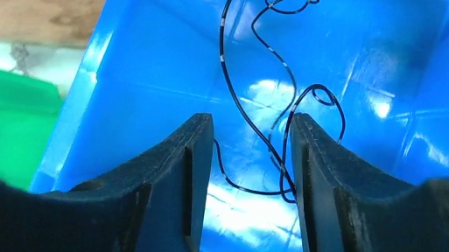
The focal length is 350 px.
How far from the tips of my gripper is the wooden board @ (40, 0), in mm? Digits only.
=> 234
